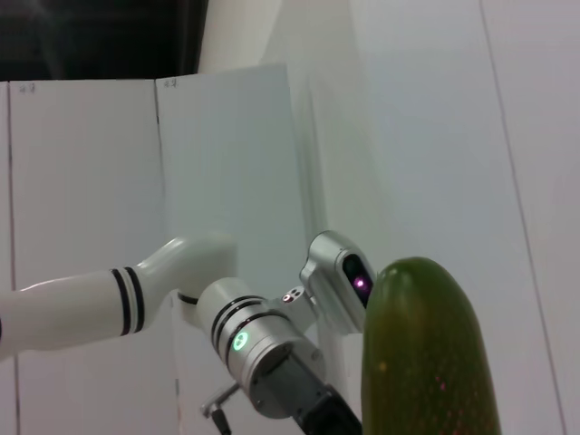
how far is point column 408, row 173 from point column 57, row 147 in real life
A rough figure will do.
40 inches.
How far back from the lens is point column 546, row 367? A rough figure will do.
24 inches.
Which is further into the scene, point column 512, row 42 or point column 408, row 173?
Point column 408, row 173.
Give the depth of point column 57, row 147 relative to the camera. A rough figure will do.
58 inches.
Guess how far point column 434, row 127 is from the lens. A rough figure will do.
31 inches.
